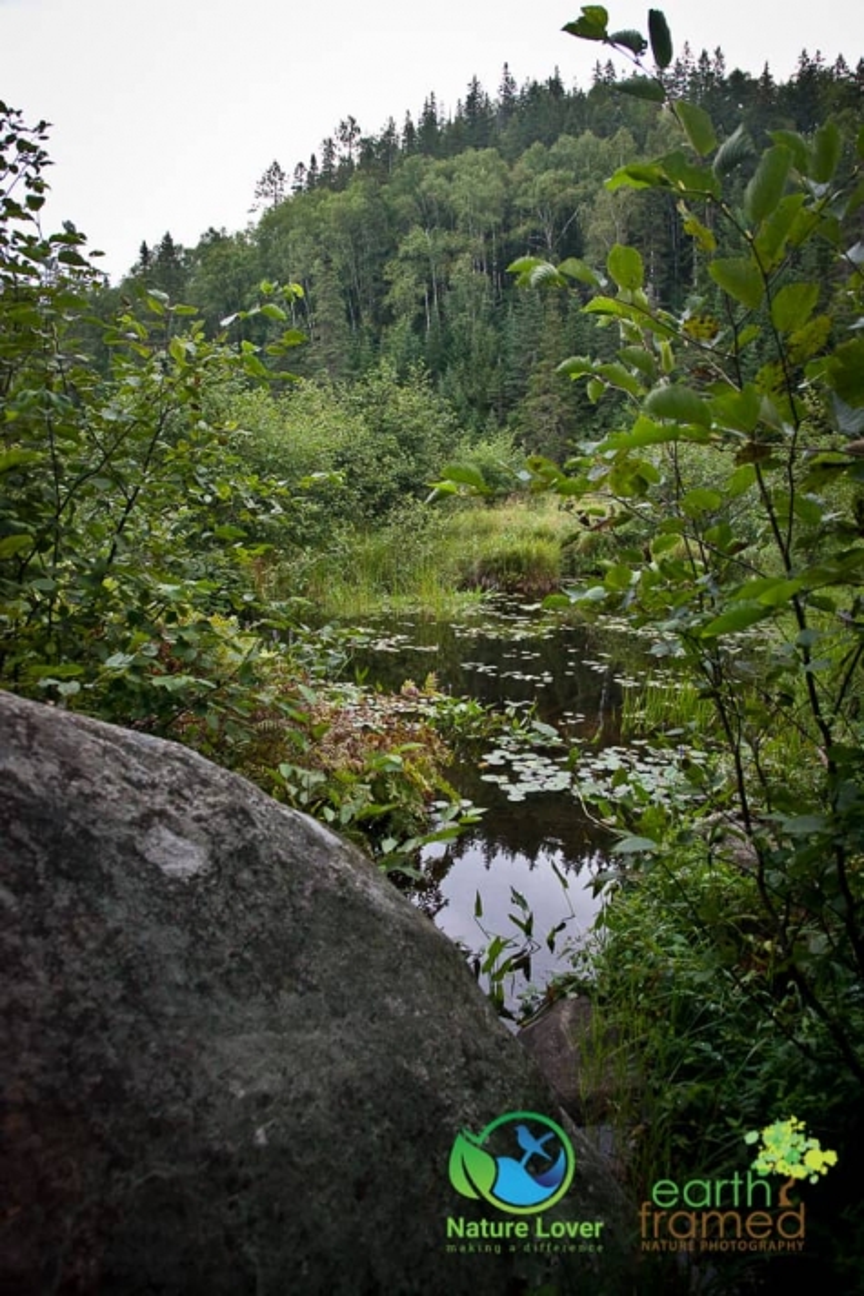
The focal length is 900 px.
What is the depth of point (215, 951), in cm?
83.7
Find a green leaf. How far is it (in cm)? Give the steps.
Location: (768, 184)
Endpoints: (753, 222), (781, 144)
Span in the image = √((781 − 753)² + (222 − 144)²) = 83 px
Real span ≈ 7.0 cm
Depth = focal length × real span / span in the image = 900 × 7.0 / 83 = 75.9 cm
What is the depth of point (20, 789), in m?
0.82
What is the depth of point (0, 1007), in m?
0.75
